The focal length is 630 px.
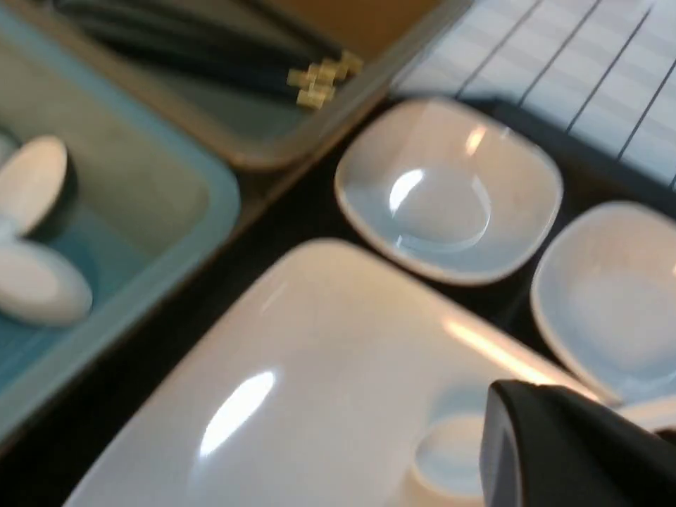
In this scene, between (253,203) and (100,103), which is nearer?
(100,103)

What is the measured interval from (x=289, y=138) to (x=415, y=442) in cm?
16.2

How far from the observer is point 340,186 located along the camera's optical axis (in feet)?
1.203

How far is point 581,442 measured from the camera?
0.310 feet

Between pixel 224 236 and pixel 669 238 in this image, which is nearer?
pixel 224 236

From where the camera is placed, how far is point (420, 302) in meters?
0.349

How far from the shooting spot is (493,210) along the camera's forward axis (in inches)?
15.95

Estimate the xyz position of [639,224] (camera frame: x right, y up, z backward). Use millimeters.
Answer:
(176, 17, -386)

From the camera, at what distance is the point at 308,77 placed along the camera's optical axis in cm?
44.8

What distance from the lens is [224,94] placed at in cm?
43.7

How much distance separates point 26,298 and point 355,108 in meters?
0.196

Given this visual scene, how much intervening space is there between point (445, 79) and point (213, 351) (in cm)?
27.2

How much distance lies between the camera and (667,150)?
45.7 centimetres

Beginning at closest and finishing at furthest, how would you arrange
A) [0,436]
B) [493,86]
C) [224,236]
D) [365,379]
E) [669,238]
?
[0,436] → [224,236] → [365,379] → [669,238] → [493,86]

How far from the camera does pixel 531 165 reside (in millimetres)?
400

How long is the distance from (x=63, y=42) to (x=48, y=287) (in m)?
0.125

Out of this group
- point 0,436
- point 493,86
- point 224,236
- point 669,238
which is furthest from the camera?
point 493,86

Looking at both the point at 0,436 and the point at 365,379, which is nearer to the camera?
the point at 0,436

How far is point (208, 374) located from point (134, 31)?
10.68 inches

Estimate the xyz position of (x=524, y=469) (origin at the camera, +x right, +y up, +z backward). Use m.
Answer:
(0.025, -0.029, -0.087)

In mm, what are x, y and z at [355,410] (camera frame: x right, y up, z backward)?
(9, -79, -321)

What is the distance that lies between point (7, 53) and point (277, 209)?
165 millimetres

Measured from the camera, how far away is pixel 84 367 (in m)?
0.238
